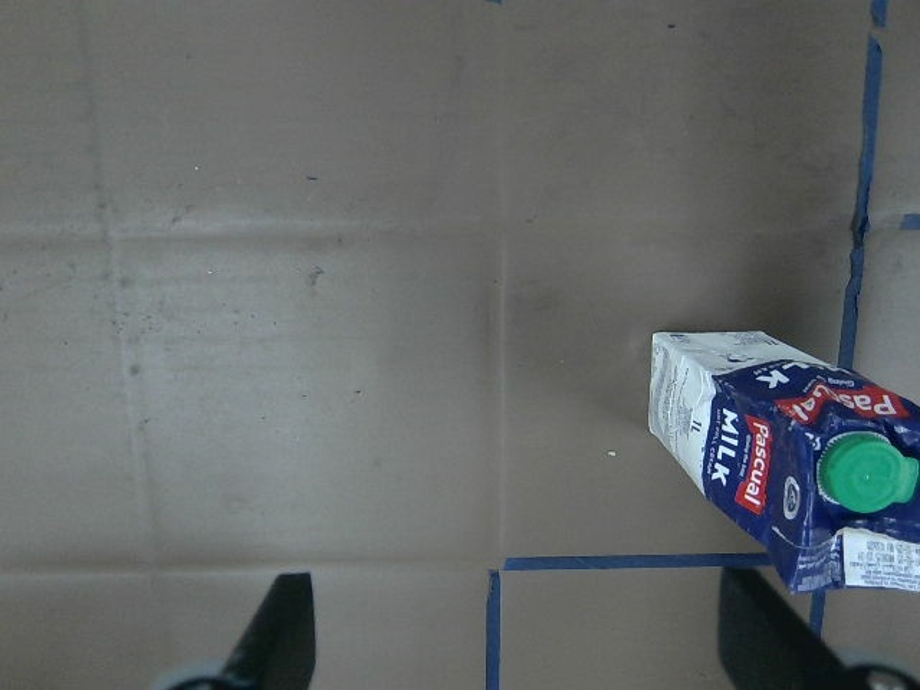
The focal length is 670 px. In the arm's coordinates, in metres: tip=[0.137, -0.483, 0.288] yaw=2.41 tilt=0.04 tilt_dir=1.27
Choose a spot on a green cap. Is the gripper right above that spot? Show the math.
Green cap: at (864, 475)
Where the gripper would land: (478, 375)
Gap right in the image ~ 0.147 m
Gap up in the image ~ -0.011 m
Image right, in the arm's axes = (cos(yaw), sin(yaw)) = (cos(2.41), sin(2.41)) = (-0.744, 0.668)
Image up, in the arm's axes = (-sin(yaw), cos(yaw)) = (-0.668, -0.744)
Move = gap right * image right + gap up * image up = 0.147 * (-0.744, 0.668) + (-0.011) * (-0.668, -0.744) = (-0.102, 0.106) m
Goal = tip + move = (0.137, -0.483) + (-0.102, 0.106) = (0.035, -0.377) m
Length of the move = sqrt((-0.102)**2 + 0.106**2) = 0.147 m
Lined up (within 0.02 m)? 0.147 >= 0.02, so no
